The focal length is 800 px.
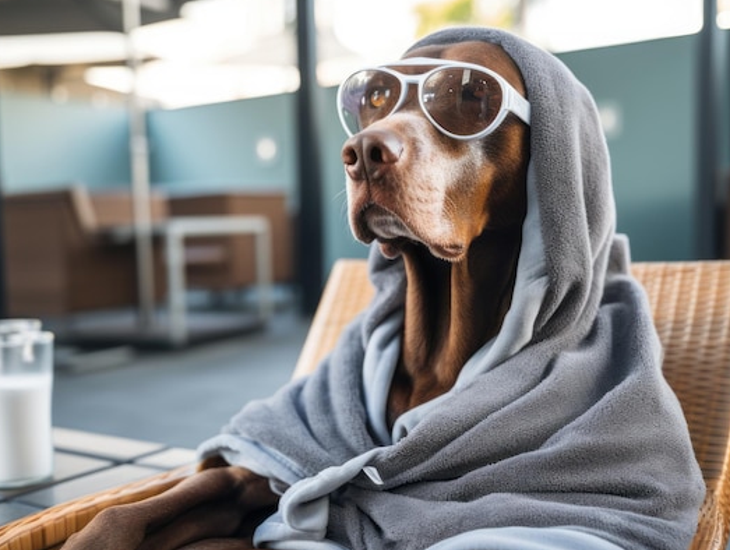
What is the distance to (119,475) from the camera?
59.0 inches

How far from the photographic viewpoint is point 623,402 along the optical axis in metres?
0.92

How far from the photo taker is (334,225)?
6364 mm

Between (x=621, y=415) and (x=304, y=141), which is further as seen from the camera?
(x=304, y=141)

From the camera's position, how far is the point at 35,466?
1.45 m

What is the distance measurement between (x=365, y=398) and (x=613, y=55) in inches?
186

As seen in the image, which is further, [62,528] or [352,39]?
[352,39]

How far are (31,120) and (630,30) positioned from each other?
257 inches

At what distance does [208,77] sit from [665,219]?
5.80 metres

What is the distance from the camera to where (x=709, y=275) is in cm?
136

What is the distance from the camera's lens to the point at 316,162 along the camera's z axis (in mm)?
6174

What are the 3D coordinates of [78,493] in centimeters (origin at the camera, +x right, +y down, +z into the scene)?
(-50, 38, 139)

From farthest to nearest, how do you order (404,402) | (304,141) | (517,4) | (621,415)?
(304,141), (517,4), (404,402), (621,415)

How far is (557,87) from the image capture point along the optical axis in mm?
1018

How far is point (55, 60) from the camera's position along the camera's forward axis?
279 inches

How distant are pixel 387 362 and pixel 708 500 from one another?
455 mm

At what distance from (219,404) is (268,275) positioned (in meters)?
3.15

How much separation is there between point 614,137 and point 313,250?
7.60 ft

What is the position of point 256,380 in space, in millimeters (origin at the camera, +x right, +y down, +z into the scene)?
(-537, 520, 3921)

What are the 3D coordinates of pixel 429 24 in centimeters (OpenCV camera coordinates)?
(115, -449, 1429)

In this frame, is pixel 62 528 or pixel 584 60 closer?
pixel 62 528

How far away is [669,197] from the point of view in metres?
5.04

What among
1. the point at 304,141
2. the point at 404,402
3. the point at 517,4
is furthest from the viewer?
the point at 304,141
